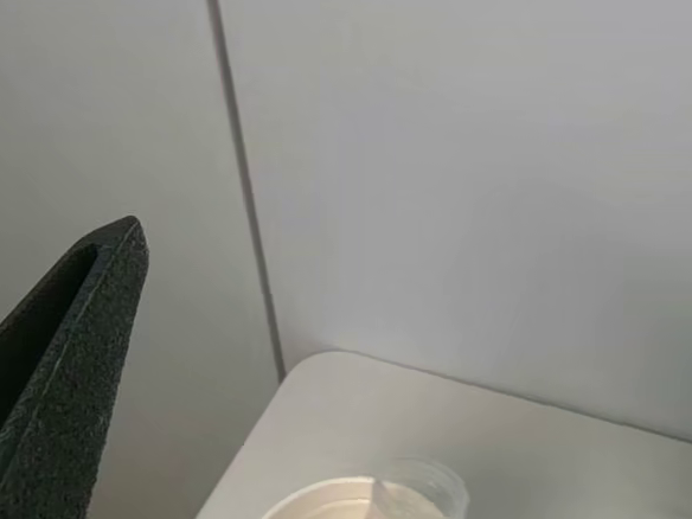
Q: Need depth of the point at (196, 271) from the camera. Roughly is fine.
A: 49 cm.
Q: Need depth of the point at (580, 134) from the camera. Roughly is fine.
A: 31 cm.
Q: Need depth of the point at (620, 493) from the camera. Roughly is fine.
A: 37 cm.
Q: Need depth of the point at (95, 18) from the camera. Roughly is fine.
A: 39 cm.
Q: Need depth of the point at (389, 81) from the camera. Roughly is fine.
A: 34 cm.
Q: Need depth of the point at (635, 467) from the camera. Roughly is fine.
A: 38 cm.
